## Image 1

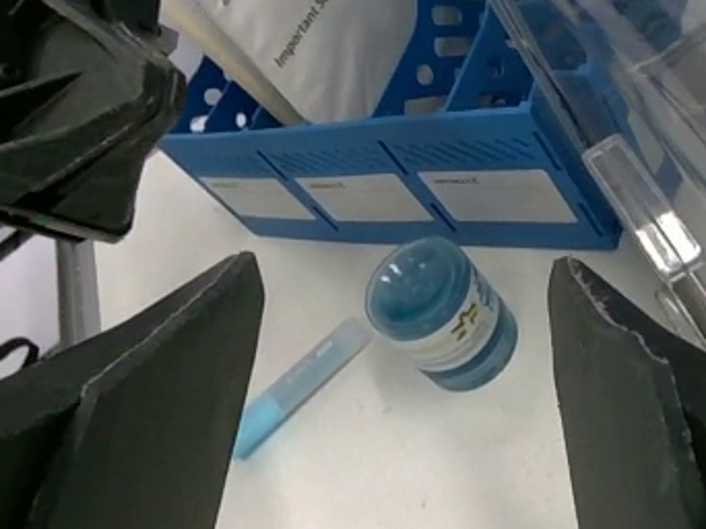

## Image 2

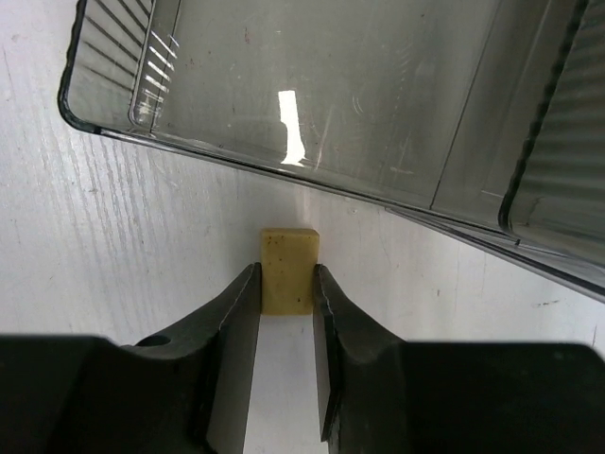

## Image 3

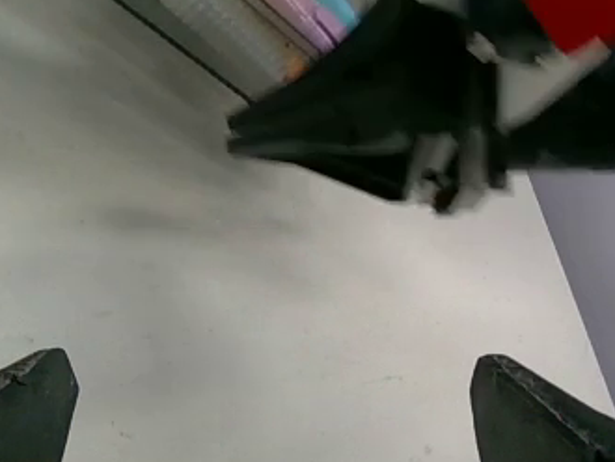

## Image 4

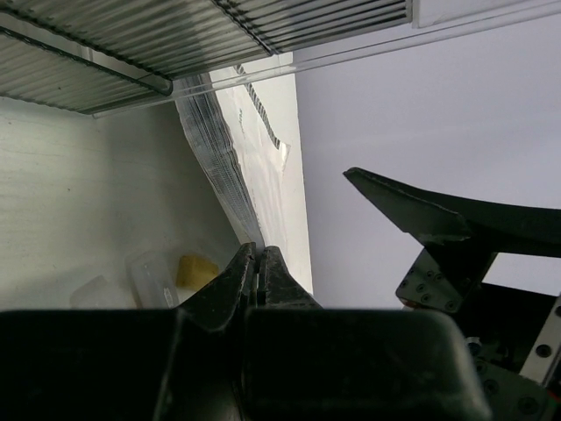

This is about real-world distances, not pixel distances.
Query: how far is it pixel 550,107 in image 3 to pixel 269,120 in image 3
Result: I'd say 107 millimeters.
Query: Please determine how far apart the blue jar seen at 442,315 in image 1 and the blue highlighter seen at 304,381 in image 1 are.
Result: Best guess: 142 millimeters.
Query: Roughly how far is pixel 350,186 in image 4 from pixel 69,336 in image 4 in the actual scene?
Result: Best guess: 569 millimeters.
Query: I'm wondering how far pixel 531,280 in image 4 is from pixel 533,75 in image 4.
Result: It's about 295 millimeters.
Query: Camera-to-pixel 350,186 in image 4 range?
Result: About 580 millimeters.
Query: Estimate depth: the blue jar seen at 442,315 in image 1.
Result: The camera is 432 millimeters from the blue jar seen at 442,315 in image 1.
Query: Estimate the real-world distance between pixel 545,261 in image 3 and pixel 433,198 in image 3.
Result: The distance is about 455 millimeters.
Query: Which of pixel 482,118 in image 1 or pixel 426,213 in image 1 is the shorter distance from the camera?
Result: Pixel 482,118 in image 1 is the nearer one.
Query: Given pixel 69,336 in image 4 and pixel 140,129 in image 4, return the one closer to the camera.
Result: Pixel 69,336 in image 4 is closest.
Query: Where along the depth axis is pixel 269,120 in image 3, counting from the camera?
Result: It's 292 millimeters away.
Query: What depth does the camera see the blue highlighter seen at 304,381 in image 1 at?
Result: 540 millimeters from the camera.
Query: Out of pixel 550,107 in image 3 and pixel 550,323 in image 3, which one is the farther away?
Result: Pixel 550,323 in image 3, it's more distant.
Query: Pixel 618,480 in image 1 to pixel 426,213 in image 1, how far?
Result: Estimated: 430 millimeters.
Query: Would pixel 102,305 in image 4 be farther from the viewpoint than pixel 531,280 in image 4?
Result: no
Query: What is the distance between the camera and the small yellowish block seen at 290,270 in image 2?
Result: Maybe 140 millimeters.
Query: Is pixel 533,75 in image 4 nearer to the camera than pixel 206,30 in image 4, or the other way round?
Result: It looks like pixel 206,30 in image 4 is nearer.
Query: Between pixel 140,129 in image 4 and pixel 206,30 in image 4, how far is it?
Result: About 125 millimeters, straight-line.
